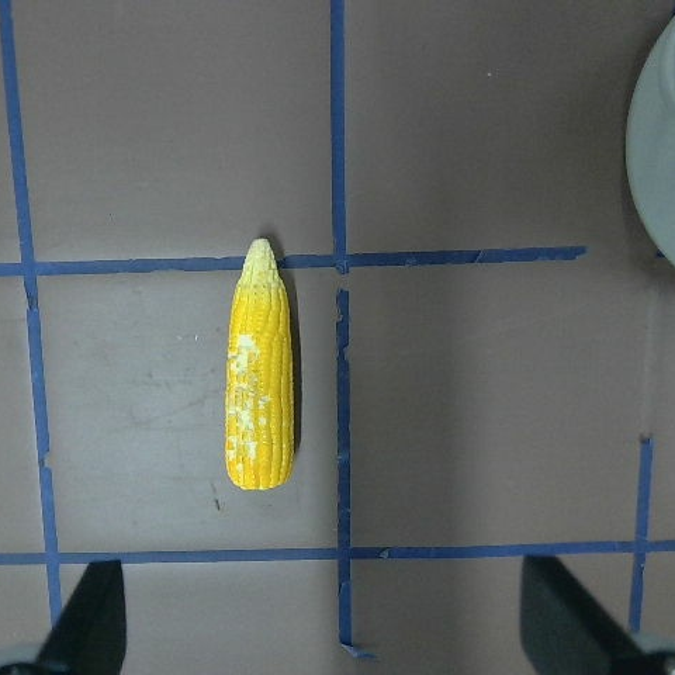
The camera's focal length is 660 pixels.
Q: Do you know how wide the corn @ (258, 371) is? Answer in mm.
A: I'd put it at 47 mm.
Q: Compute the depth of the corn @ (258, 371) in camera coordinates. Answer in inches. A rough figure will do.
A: Roughly 18 in from the viewpoint.
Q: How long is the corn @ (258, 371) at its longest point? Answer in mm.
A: I'd put the corn @ (258, 371) at 181 mm.
